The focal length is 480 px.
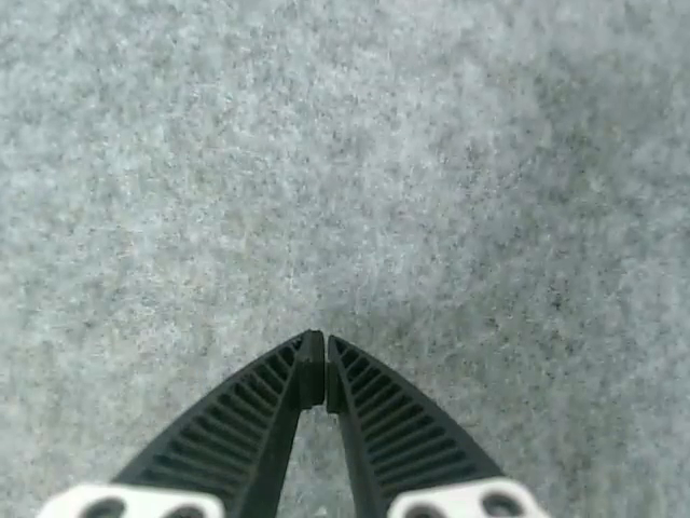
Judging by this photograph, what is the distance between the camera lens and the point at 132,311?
0.444 feet

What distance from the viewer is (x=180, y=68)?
14.2 cm

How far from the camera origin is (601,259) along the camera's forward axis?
143mm

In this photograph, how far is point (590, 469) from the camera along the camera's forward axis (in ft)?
0.45

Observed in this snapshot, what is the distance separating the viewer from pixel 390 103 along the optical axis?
144 mm

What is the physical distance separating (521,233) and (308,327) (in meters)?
0.07

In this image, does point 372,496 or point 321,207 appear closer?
point 372,496

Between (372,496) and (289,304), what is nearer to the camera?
(372,496)

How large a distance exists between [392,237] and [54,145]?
10.0cm

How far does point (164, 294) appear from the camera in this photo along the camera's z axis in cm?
13.6

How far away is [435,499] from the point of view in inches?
2.88

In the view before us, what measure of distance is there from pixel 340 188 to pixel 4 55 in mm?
104

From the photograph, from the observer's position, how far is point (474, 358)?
13.9 cm

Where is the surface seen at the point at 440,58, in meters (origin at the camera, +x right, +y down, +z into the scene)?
(0.025, -0.060, 0.146)

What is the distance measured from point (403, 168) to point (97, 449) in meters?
0.12

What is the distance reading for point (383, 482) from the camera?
0.266ft

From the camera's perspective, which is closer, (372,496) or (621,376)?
(372,496)

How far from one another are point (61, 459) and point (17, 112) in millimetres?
97

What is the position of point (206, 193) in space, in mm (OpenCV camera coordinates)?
(-43, -19, 139)

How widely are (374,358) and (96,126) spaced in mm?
103

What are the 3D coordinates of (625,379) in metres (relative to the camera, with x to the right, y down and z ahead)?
(0.078, 0.035, 0.141)
